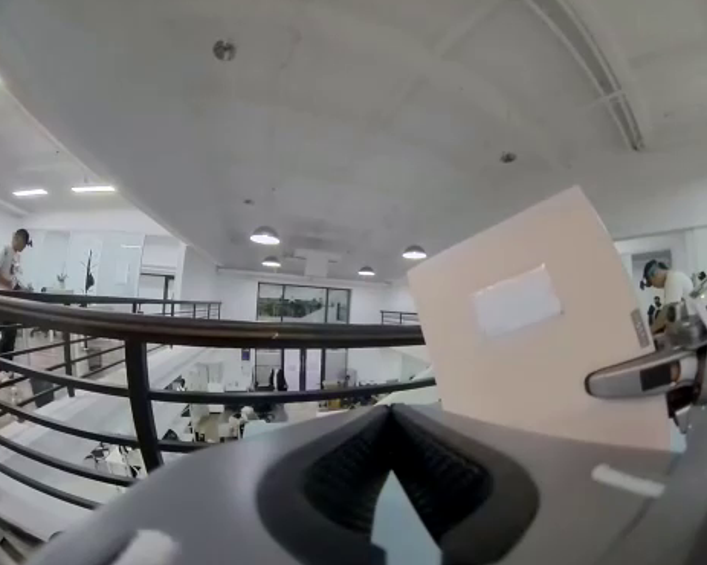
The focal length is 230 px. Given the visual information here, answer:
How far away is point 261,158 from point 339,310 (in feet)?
16.23

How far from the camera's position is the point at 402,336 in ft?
2.58

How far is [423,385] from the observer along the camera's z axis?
32.73 inches

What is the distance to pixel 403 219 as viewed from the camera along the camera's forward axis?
4.97 meters

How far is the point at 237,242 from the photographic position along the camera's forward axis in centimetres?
577.5

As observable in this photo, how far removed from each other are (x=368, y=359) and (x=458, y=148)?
20.789ft

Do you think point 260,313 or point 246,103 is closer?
point 246,103

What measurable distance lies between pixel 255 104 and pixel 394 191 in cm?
269.6

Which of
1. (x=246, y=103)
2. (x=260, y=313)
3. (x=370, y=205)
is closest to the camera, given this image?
(x=246, y=103)

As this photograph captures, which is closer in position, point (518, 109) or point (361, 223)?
point (518, 109)

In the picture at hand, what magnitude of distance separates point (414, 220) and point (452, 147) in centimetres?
210.1

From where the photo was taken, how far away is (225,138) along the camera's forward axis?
2932 mm

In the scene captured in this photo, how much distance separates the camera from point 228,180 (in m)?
3.79

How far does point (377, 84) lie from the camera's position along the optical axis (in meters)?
2.24

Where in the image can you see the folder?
(544, 335)

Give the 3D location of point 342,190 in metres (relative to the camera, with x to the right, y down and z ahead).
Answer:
(-0.222, -1.750, 4.224)

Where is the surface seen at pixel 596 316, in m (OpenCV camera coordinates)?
(0.234, 0.031, 0.150)

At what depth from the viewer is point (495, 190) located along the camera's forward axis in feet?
11.91
